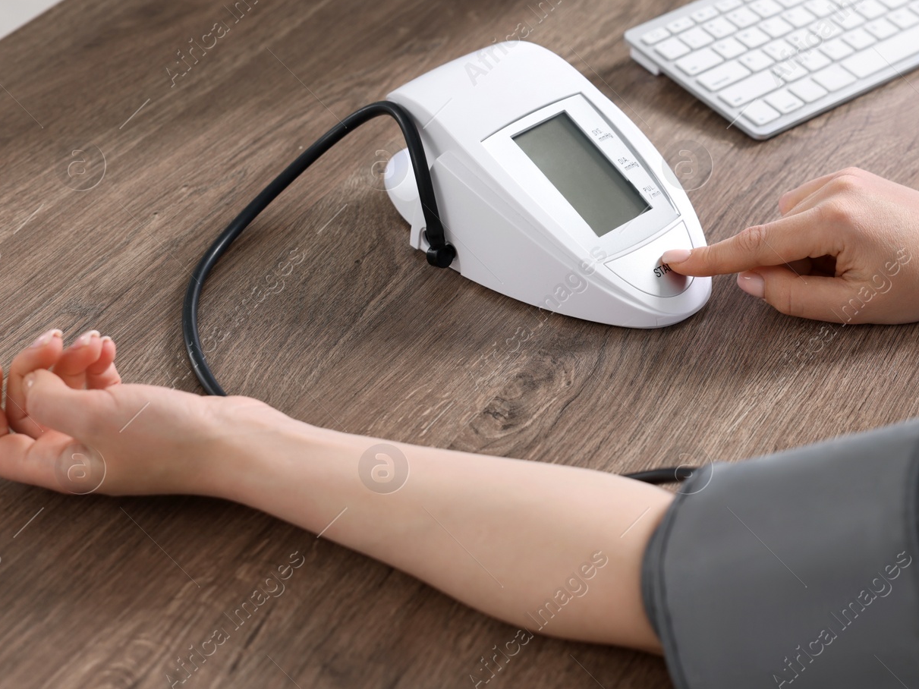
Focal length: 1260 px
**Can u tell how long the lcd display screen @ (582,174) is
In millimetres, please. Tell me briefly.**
Best guess, 65 mm.

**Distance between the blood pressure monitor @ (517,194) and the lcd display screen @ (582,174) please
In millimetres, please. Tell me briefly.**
About 42 mm, straight-line.

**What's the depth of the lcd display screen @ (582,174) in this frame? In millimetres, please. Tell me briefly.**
Maybe 614 mm.

